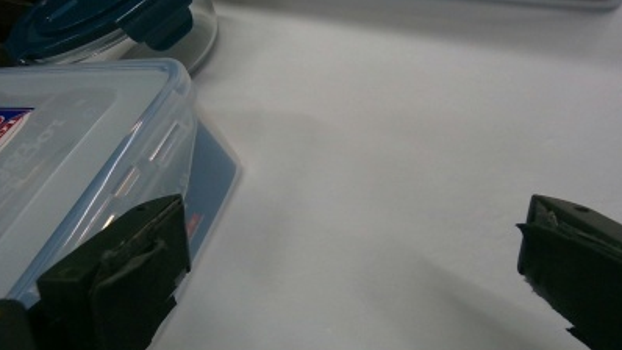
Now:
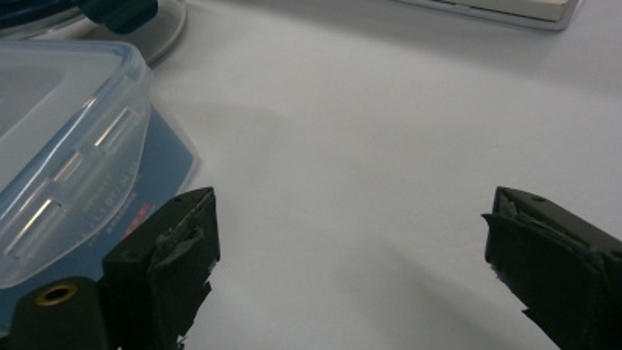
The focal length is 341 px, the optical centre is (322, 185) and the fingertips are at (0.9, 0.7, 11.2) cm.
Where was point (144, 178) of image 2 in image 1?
[193, 190]
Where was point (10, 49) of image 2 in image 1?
[63, 73]
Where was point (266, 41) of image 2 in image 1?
[297, 46]
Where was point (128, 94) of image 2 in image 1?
[177, 108]
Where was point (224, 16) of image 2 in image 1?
[253, 24]
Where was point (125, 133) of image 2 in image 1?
[176, 146]
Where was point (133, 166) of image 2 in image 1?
[184, 178]
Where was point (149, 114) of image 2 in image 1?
[196, 127]
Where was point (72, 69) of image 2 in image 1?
[123, 88]
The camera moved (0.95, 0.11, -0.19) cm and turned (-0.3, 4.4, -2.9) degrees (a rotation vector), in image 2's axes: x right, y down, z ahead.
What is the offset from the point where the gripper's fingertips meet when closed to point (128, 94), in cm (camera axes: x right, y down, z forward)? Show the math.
Match in image 1: (177, 108)
Lens distortion: small
Corrected for the turn = (177, 108) rotated by (0.3, -4.4, 2.9) degrees = (149, 95)
Parallax in x = 149 - 128 = 21 px
Pixels from centre = 149 - 322 = -173 px
Depth = (focal length * move right - pixels from centre * move ahead) / parallax = (341 * 0.95 - (-173) * (-0.19)) / 21 = (323.95 - 32.87) / 21 = 291.08 / 21 = 13.9 cm
Right of the camera = (x - centre x) * depth / focal length = (128 - 322) * 13.9 / 341 = -7.9 cm
Down from the camera = (y - centre y) * depth / focal length = (94 - 185) * 13.9 / 341 = -3.7 cm
Offset = (right, down, depth) - fingertips = (-7.9, -3.7, 13.9) - (0.9, 0.7, 11.2) = (-8.8, -4.4, 2.7) cm
Between the fingers? no
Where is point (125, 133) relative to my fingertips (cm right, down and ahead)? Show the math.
Match in image 1: (176, 146)
Lens distortion: small
Corrected for the turn = (176, 146) rotated by (0.3, -4.4, 2.9) degrees = (146, 134)
Parallax in x = 146 - 125 = 21 px
Pixels from centre = 146 - 322 = -176 px
Depth = (focal length * move right - pixels from centre * move ahead) / parallax = (341 * 0.95 - (-176) * (-0.19)) / 21 = (323.95 - 33.44) / 21 = 290.51 / 21 = 13.8 cm
Right of the camera = (x - centre x) * depth / focal length = (125 - 322) * 13.8 / 341 = -8.0 cm
Down from the camera = (y - centre y) * depth / focal length = (133 - 185) * 13.8 / 341 = -2.1 cm
Offset = (right, down, depth) - fingertips = (-8.0, -2.1, 13.8) - (0.9, 0.7, 11.2) = (-8.9, -2.8, 2.6) cm
Between the fingers? no
